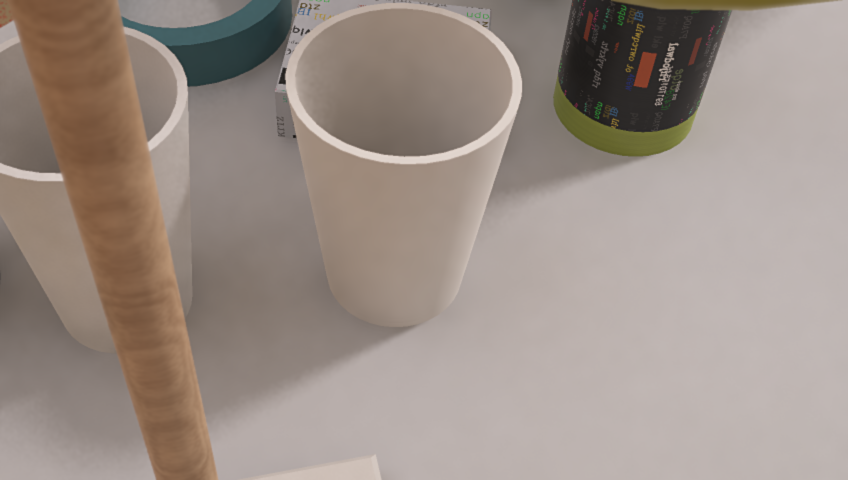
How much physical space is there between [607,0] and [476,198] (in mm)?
114

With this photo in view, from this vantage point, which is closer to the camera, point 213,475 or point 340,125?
point 213,475

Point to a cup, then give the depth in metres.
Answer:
[403,109], 0.389 metres

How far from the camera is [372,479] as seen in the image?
1.127 ft

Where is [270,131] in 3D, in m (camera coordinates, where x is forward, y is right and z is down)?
(0.461, -0.066, -0.047)

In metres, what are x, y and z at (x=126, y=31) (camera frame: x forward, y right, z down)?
(0.341, -0.095, -0.067)

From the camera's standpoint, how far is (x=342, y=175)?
328mm

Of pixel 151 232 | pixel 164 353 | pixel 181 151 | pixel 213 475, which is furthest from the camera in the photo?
pixel 181 151

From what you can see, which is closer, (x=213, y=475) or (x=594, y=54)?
(x=213, y=475)

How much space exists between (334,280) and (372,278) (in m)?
0.026

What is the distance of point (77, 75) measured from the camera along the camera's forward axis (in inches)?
5.91

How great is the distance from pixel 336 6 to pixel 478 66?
133 mm

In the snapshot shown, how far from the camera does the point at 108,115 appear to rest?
158 mm

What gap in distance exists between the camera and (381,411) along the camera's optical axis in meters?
0.377

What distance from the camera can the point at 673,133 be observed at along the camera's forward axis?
1.504 feet

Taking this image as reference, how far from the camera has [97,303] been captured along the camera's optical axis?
356 millimetres

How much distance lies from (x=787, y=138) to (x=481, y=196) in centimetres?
19.2

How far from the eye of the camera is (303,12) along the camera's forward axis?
0.470 meters
